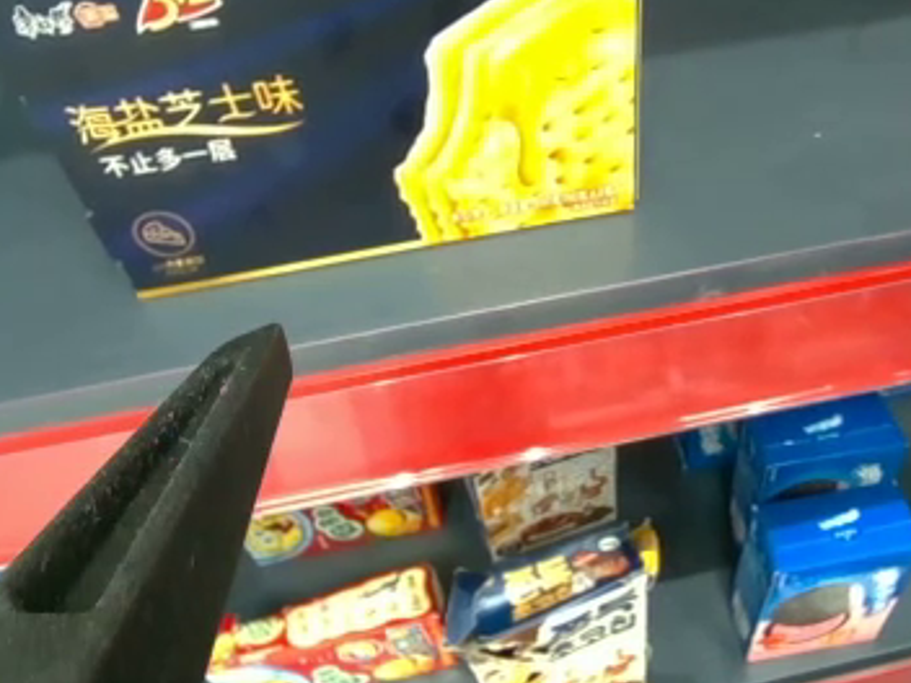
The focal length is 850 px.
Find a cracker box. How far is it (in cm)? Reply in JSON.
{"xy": [345, 112], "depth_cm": 22.3}
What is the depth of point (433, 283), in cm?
25.3
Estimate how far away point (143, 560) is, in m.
0.083
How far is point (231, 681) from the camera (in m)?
0.534
